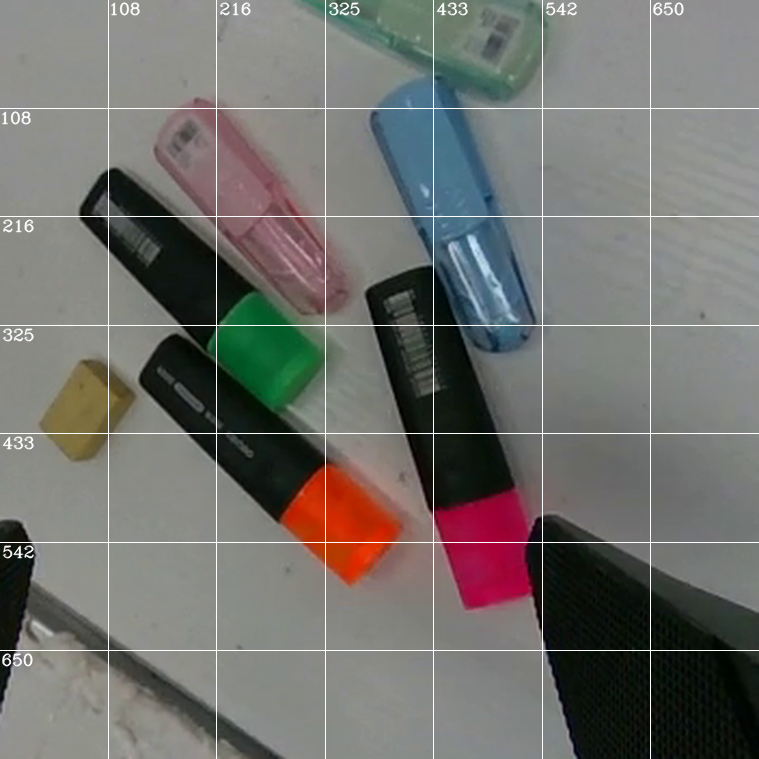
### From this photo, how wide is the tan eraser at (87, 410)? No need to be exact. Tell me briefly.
1 inch or so.

